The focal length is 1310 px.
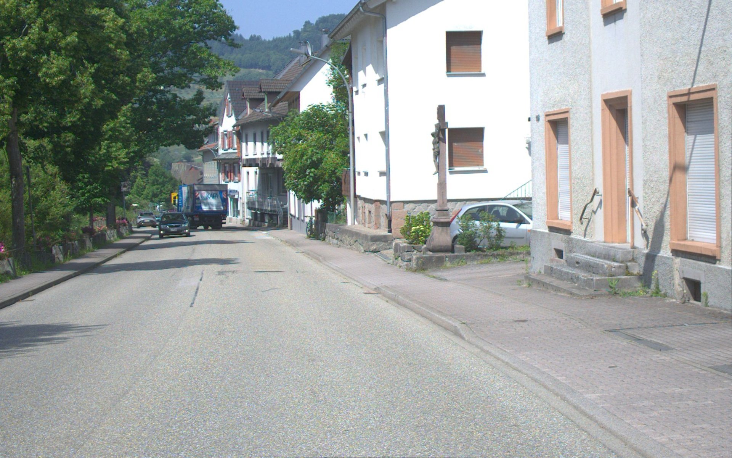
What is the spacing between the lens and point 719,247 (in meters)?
17.2

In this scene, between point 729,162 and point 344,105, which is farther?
point 344,105

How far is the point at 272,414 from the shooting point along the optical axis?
9855mm

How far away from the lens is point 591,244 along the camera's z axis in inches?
915

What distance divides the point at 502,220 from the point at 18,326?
50.3 feet

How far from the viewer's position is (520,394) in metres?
11.0

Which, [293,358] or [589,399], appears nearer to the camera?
[589,399]

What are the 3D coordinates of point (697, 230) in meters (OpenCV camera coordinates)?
(4.72, 0.09, 18.44)

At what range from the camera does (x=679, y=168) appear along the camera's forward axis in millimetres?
18749

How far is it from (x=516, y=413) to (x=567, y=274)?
40.2ft

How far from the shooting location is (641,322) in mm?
15820

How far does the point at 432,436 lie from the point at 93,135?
162 ft

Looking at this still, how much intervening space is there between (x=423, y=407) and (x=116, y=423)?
2.41 metres

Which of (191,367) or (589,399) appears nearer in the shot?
(589,399)

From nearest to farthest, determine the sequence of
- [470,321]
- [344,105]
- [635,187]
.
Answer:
[470,321] < [635,187] < [344,105]

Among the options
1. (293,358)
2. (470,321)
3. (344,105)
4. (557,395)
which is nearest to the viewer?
(557,395)

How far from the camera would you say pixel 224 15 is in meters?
79.6

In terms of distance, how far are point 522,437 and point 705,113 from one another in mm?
10353

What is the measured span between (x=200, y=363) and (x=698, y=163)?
849 centimetres

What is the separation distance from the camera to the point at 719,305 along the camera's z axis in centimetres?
1718

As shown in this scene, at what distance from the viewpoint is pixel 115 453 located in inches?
327

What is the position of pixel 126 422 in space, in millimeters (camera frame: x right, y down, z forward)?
(-1723, 1427, 9471)

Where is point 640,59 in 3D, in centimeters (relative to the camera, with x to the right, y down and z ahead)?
(435, -257, 2052)
